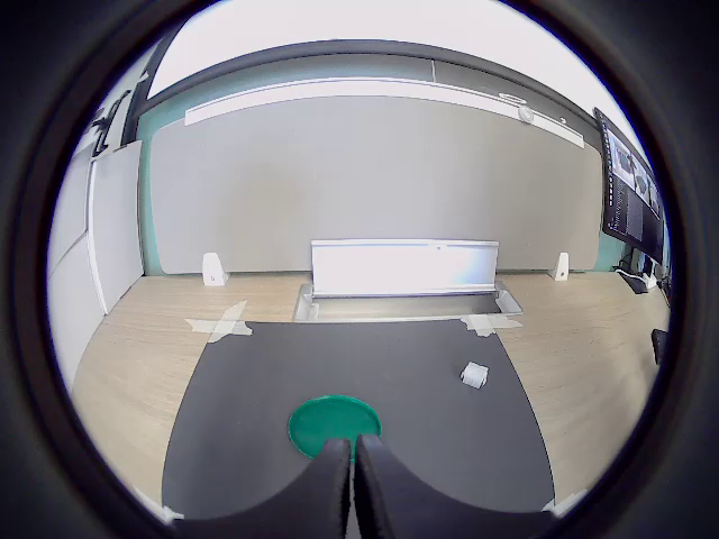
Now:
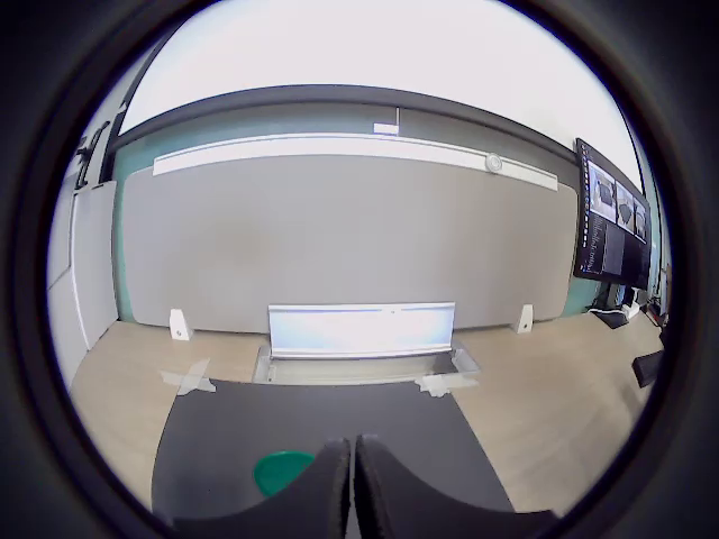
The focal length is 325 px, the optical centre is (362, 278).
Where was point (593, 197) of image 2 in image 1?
[614, 161]
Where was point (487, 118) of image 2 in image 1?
[516, 76]
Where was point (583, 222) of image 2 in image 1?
[608, 182]
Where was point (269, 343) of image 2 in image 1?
[311, 280]
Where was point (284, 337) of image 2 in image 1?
[327, 274]
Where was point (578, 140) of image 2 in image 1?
[596, 110]
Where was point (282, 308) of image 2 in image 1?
[326, 243]
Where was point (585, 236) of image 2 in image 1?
[611, 195]
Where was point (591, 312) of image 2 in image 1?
[618, 273]
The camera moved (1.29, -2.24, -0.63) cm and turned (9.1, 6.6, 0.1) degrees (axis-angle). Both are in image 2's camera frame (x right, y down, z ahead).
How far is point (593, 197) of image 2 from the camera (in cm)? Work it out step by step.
Same point in image 1: (614, 161)
Lens distortion: too large to triangulate
Estimated depth ≈ 50.6 cm
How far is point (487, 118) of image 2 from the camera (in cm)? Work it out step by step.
Same point in image 1: (516, 76)
Lens distortion: too large to triangulate
Estimated depth ≈ 46.2 cm
